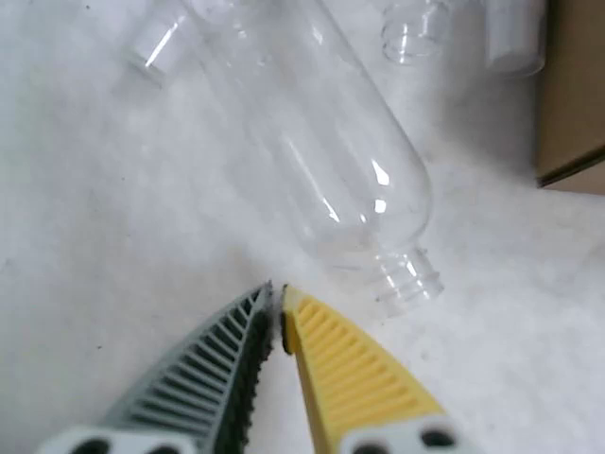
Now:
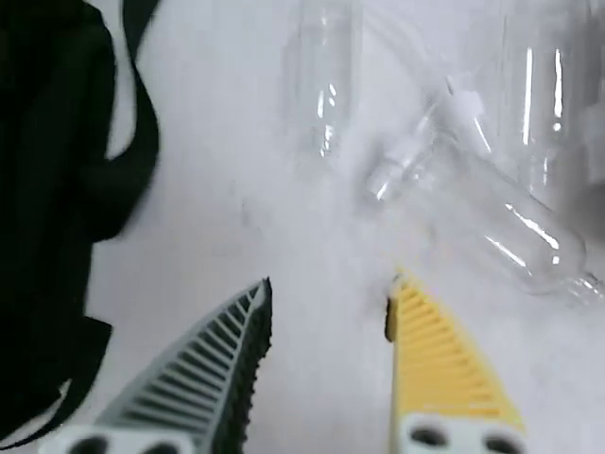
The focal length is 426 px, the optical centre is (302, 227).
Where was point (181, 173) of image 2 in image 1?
out of view
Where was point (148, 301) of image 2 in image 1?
out of view
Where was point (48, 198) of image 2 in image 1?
out of view
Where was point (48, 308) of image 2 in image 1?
out of view
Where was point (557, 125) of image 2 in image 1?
out of view
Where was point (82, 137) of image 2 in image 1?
out of view
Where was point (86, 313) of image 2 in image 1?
out of view
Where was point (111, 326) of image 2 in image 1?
out of view
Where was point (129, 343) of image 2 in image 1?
out of view
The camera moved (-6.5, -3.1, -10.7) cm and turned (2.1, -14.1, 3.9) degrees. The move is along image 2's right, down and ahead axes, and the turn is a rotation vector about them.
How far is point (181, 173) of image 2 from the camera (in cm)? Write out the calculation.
In image 1: out of view, so can't triangulate
Depth ≈ 33.1 cm
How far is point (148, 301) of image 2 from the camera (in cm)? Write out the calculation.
In image 1: out of view, so can't triangulate
Depth ≈ 31.6 cm
